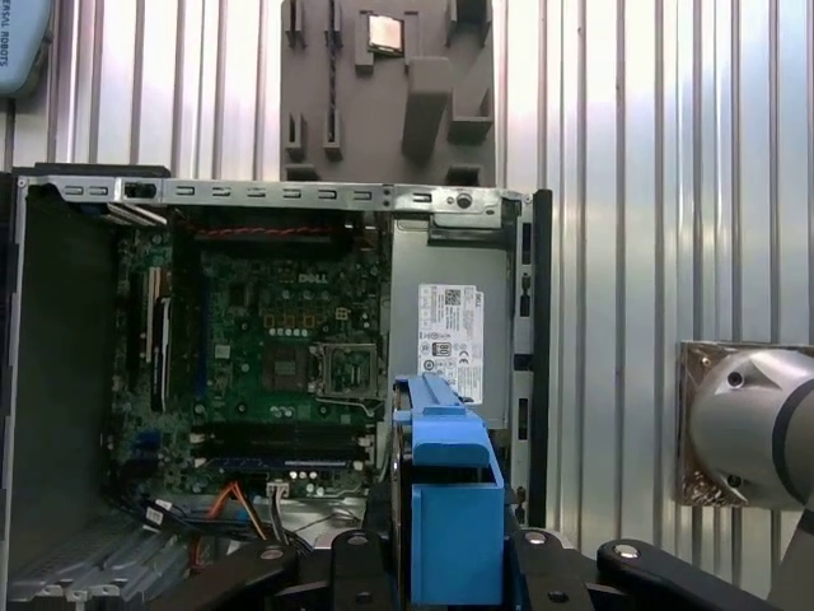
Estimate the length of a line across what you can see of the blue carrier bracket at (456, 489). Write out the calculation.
Actual span ≈ 2.1 cm
Endpoints: (412, 494), (503, 485)
Span in pixels = √((503 - 412)² + (494 - 485)²) = 91 px
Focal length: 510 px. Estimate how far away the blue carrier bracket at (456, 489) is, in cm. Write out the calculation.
Distance from the camera = focal length × actual span / span in pixels = 510 × 2.1 / 91 = 11.8 cm
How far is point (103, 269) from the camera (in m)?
0.444
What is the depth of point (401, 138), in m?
0.487
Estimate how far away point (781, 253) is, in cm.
50.1
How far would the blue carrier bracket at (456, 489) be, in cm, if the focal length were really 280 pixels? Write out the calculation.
Distance from the camera = focal length × actual span / span in pixels = 280 × 2.1 / 91 = 6.5 cm
